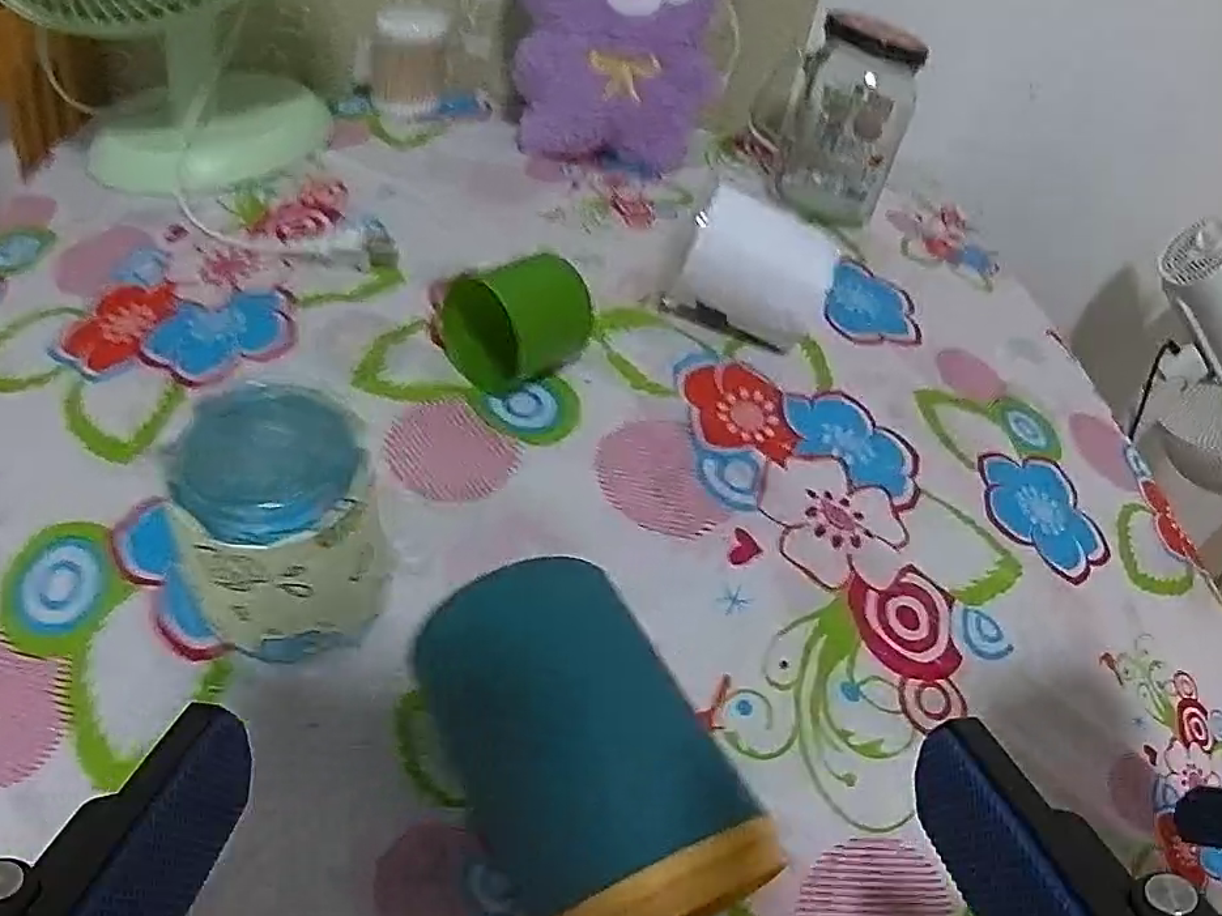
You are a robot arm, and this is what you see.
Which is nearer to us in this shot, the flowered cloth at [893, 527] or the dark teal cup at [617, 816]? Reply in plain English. Comparing how far the flowered cloth at [893, 527] and the dark teal cup at [617, 816] are from the camera, the nearer is the dark teal cup.
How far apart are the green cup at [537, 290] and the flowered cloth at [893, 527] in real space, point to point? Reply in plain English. The distance from the green cup at [537, 290] to the flowered cloth at [893, 527] is 184 mm.
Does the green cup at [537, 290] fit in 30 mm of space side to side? No.
